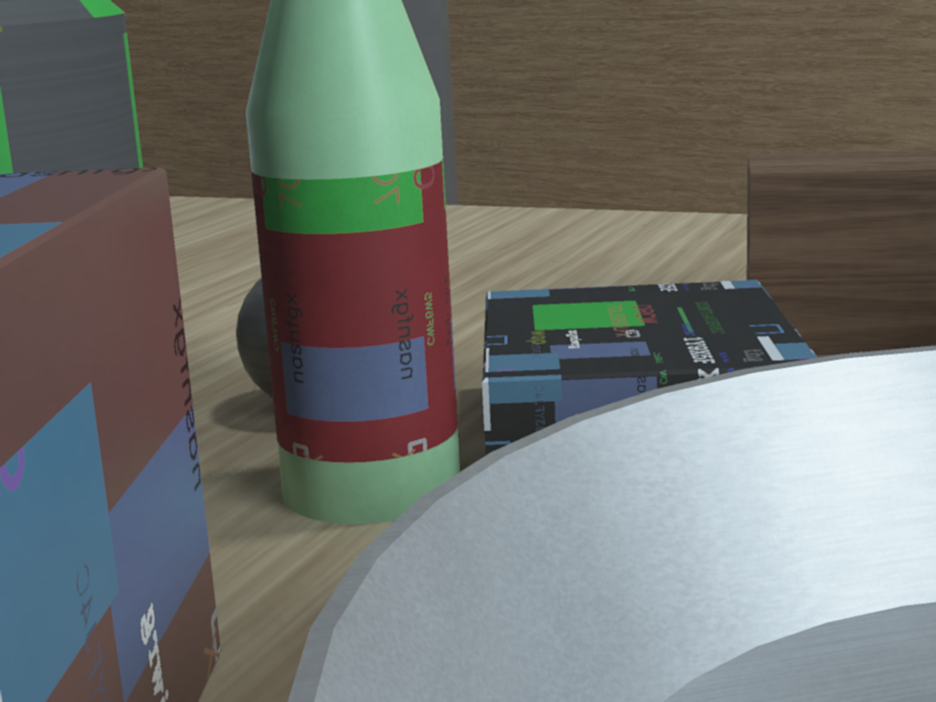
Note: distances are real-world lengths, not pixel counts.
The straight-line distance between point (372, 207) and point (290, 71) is 3 centimeters.
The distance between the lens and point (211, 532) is 31 centimeters.
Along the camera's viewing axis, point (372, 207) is 29 centimeters out.
